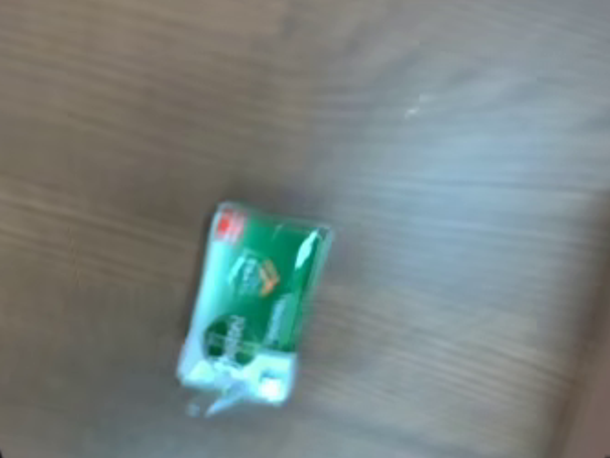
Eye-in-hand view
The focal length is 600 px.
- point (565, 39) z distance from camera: 31.4cm.
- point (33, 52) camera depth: 31.6cm.
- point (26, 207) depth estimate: 32.0cm.
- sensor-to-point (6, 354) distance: 32.4cm.
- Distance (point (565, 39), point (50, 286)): 30.3cm.
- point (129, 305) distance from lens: 32.2cm.
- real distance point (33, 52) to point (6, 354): 16.4cm.
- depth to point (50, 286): 32.2cm.
